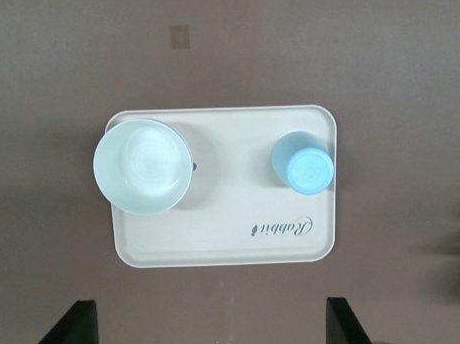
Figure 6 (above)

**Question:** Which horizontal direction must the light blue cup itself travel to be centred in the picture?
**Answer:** Left

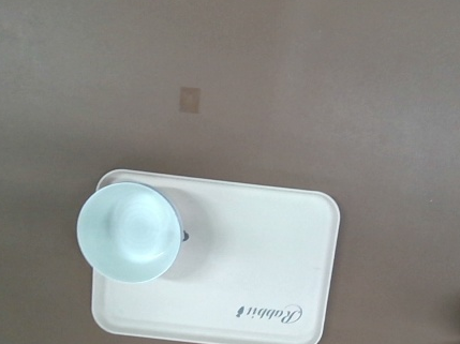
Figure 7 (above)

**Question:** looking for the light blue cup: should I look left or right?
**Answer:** Left

